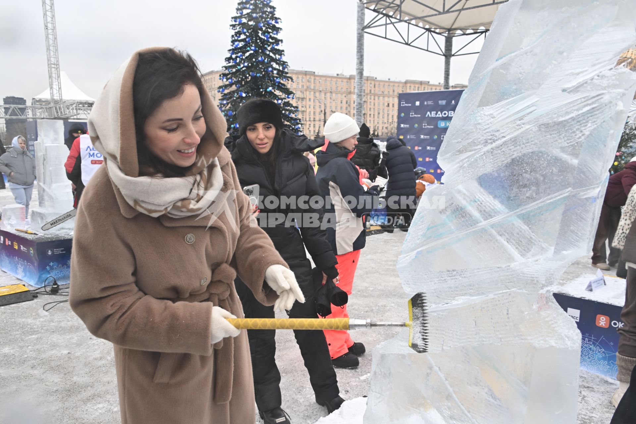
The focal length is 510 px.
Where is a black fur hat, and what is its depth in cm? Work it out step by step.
Position in the image: (259, 114)
Opposite edges: (237, 117), (282, 112)
Span in the image = sqrt((282 - 237)**2 + (117 - 112)**2) = 45 px
Actual span ~ 20.6 cm
Depth = focal length * actual span / span in the image = 510 * 20.6 / 45 = 233.5 cm
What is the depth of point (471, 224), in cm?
144.0
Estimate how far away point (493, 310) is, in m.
1.393
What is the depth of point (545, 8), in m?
1.345
